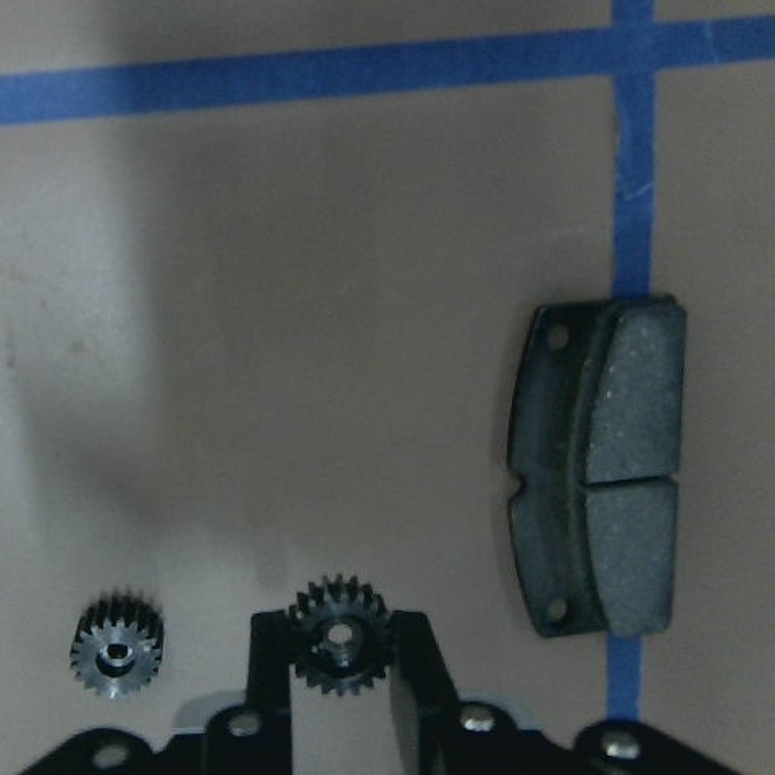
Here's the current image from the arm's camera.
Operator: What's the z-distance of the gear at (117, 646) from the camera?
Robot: Approximately 18.2 centimetres
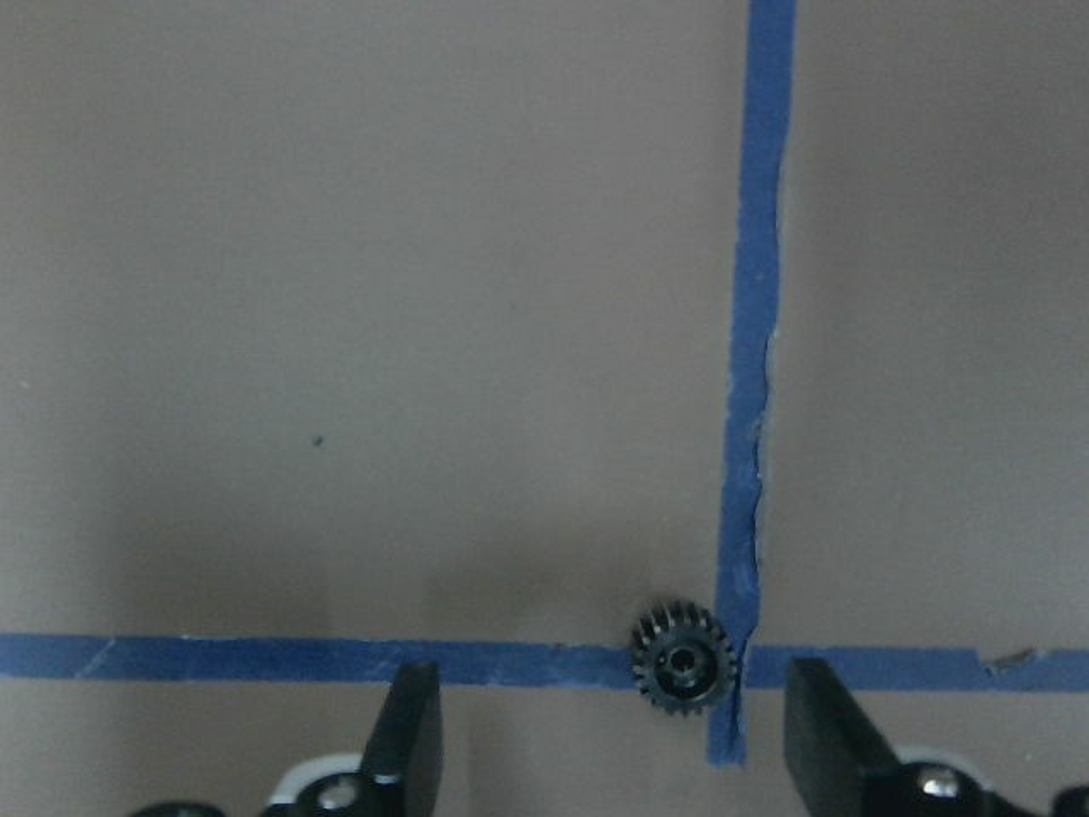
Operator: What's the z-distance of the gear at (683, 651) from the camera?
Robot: Approximately 17.0 centimetres
